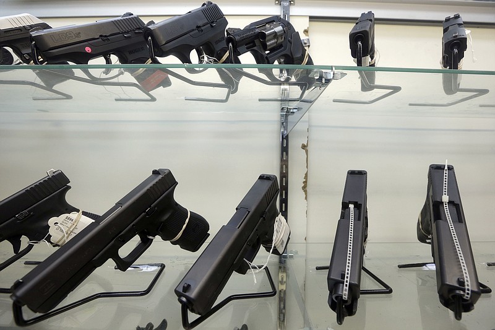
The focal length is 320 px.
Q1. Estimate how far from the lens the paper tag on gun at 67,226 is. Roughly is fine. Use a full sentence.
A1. Along the camera's viewing axis, the paper tag on gun at 67,226 is 13in out.

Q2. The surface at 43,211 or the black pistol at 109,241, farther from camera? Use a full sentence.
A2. Checking the surface at 43,211 against the black pistol at 109,241, the farther from the camera turns out to be the surface at 43,211.

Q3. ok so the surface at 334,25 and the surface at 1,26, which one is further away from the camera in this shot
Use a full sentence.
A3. Of the surface at 334,25 and the surface at 1,26, the more remote from the camera is the surface at 334,25.

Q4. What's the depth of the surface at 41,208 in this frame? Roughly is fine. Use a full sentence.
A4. Along the camera's viewing axis, the surface at 41,208 is 15in out.

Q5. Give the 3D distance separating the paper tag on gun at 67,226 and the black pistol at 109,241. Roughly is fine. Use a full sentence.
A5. Measured point to point, the paper tag on gun at 67,226 and the black pistol at 109,241 are 3in apart.

